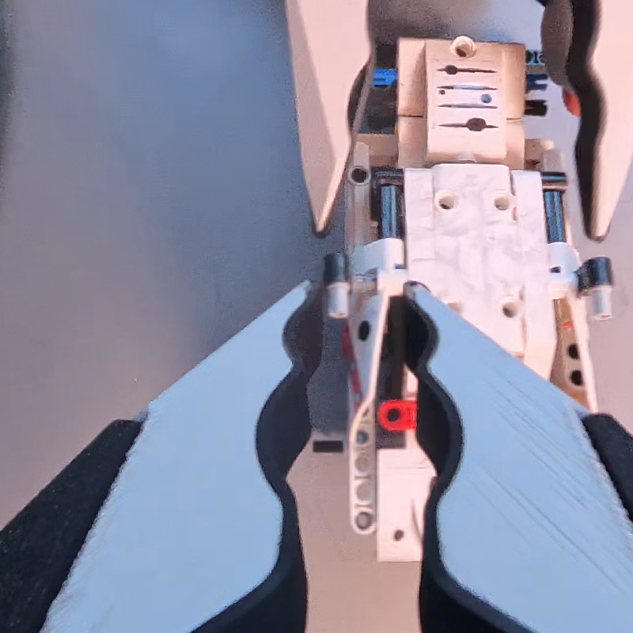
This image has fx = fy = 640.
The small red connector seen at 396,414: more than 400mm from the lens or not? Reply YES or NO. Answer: NO
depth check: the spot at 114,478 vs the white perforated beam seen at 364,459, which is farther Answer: It's the white perforated beam seen at 364,459.
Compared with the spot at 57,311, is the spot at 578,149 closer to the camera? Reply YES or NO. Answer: YES
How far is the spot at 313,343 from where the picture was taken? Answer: Its depth is about 131mm.
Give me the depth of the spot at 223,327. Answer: Looks like 260mm.
